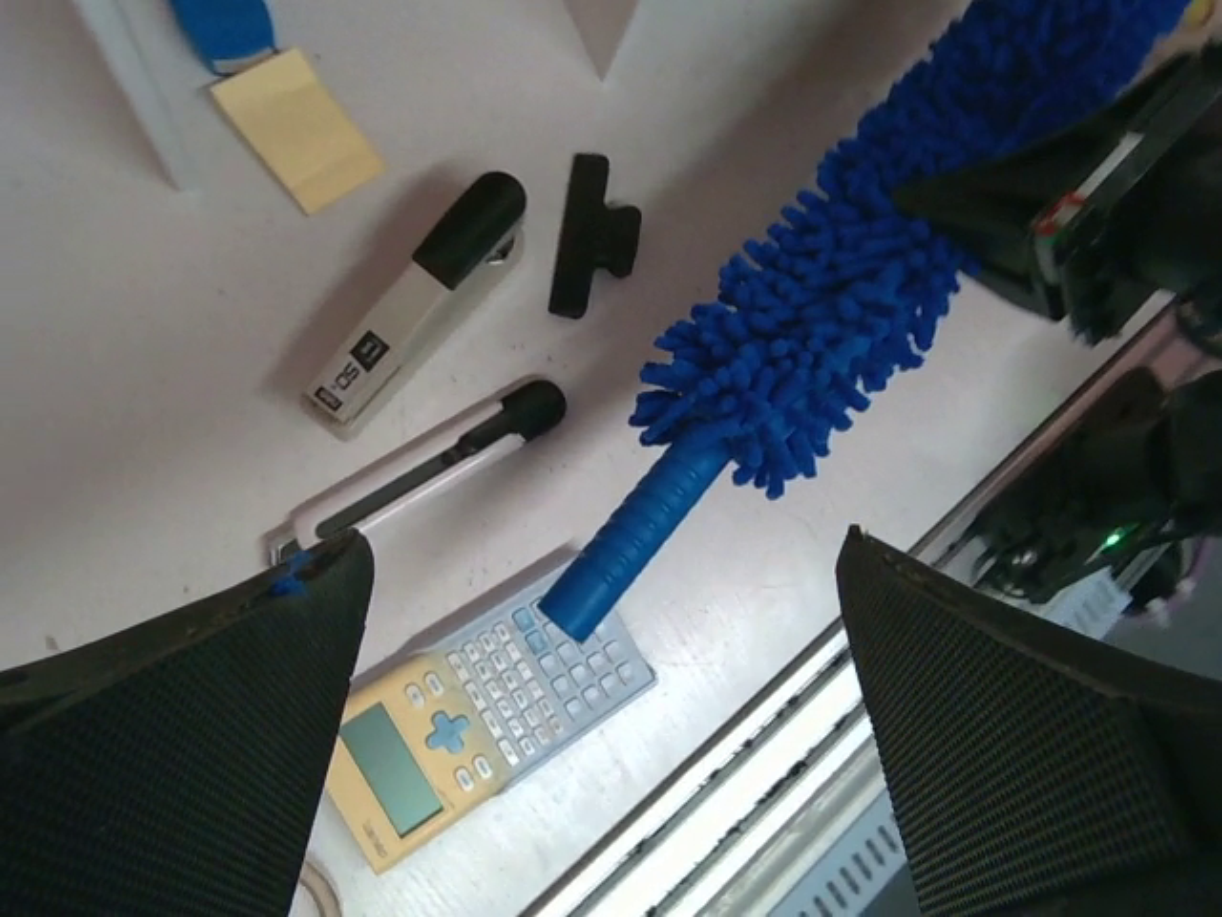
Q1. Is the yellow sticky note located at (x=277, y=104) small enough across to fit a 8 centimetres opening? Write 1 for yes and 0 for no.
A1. 1

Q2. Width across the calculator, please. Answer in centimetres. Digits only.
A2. 7.8

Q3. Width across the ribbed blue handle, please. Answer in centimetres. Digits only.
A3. 2.2

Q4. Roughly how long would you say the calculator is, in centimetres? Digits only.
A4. 15.8

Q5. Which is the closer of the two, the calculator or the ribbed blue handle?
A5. ribbed blue handle

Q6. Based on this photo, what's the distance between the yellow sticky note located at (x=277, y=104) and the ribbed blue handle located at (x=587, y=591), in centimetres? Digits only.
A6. 30.4

